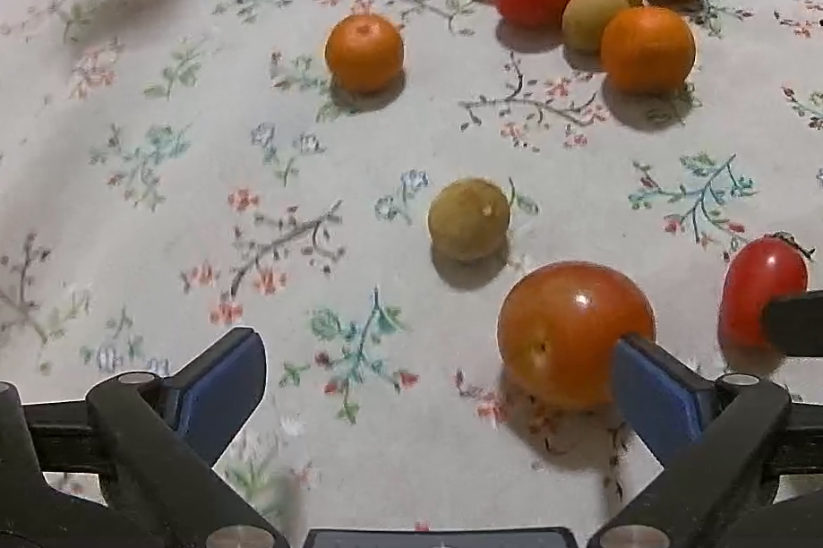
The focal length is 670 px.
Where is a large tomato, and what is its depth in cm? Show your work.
Pixel: (572, 333)
Edge pixels: (527, 394), (613, 269)
Size in the image = √((613 - 527)² + (394 - 269)²) = 152 px
Actual size ≈ 3.9 cm
Distance = focal length · actual size / size in the image = 670 · 3.9 / 152 = 17.2 cm
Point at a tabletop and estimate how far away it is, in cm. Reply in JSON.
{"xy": [102, 121], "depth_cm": 26.8}
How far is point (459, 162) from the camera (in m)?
0.24
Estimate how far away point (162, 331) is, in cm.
20.8
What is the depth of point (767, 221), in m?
0.22
